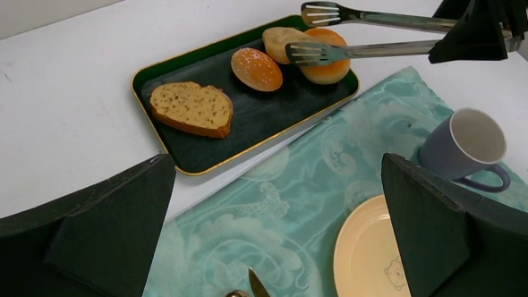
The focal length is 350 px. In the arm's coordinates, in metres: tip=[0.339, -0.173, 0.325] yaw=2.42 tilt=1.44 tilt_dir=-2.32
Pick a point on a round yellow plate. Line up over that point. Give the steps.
Round yellow plate: pixel (372, 292)
Going straight down, the gripper lands at: (234, 271)
Offset right in the picture ≈ 0.169 m
Offset up in the picture ≈ -0.020 m
Picture right, in the arm's axes = (cos(yaw), sin(yaw)) = (cos(2.42), sin(2.42)) = (-0.751, 0.661)
Picture up, in the arm's axes = (-sin(yaw), cos(yaw)) = (-0.661, -0.751)
Move = offset right × picture right + offset up × picture up = 0.169 × (-0.751, 0.661) + (-0.020) × (-0.661, -0.751) = (-0.114, 0.127) m
Goal = tip + move = (0.339, -0.173) + (-0.114, 0.127) = (0.225, -0.046) m
Distance to move = √((-0.114)² + 0.127²) = 0.171 m
Lined up before moving (within 0.02 m)? 0.171 ≥ 0.02, so no
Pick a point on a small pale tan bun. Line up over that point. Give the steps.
Small pale tan bun: pixel (275, 37)
Going straight down, the gripper lands at: (234, 271)
Offset right in the picture ≈ 0.033 m
Offset up in the picture ≈ 0.321 m
Picture right, in the arm's axes = (cos(yaw), sin(yaw)) = (cos(2.42), sin(2.42)) = (-0.751, 0.661)
Picture up, in the arm's axes = (-sin(yaw), cos(yaw)) = (-0.661, -0.751)
Move = offset right × picture right + offset up × picture up = 0.033 × (-0.751, 0.661) + 0.321 × (-0.661, -0.751) = (-0.237, -0.219) m
Goal = tip + move = (0.339, -0.173) + (-0.237, -0.219) = (0.102, -0.392) m
Distance to move = √((-0.237)² + (-0.219)²) = 0.323 m
Lined up before moving (within 0.02 m)? 0.323 ≥ 0.02, so no
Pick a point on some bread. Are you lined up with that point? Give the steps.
Bread: pixel (198, 109)
Going straight down, the gripper lands at: (234, 271)
Offset right in the picture ≈ -0.065 m
Offset up in the picture ≈ 0.198 m
Picture right, in the arm's axes = (cos(yaw), sin(yaw)) = (cos(2.42), sin(2.42)) = (-0.751, 0.661)
Picture up, in the arm's axes = (-sin(yaw), cos(yaw)) = (-0.661, -0.751)
Move = offset right × picture right + offset up × picture up = -0.065 × (-0.751, 0.661) + 0.198 × (-0.661, -0.751) = (-0.082, -0.192) m
Goal = tip + move = (0.339, -0.173) + (-0.082, -0.192) = (0.257, -0.365) m
Distance to move = √((-0.082)² + (-0.192)²) = 0.209 m
Lined up (within 0.02 m)? 0.209 ≥ 0.02, so no
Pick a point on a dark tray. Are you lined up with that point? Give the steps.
Dark tray: pixel (263, 115)
Going straight down, the gripper lands at: (234, 271)
Offset right in the picture ≈ 0.026 m
Offset up in the picture ≈ 0.212 m
Picture right, in the arm's axes = (cos(yaw), sin(yaw)) = (cos(2.42), sin(2.42)) = (-0.751, 0.661)
Picture up, in the arm's axes = (-sin(yaw), cos(yaw)) = (-0.661, -0.751)
Move = offset right × picture right + offset up × picture up = 0.026 × (-0.751, 0.661) + 0.212 × (-0.661, -0.751) = (-0.160, -0.142) m
Goal = tip + move = (0.339, -0.173) + (-0.160, -0.142) = (0.179, -0.315) m
Distance to move = √((-0.160)² + (-0.142)²) = 0.214 m
Lined up (within 0.02 m)? 0.214 ≥ 0.02, so no
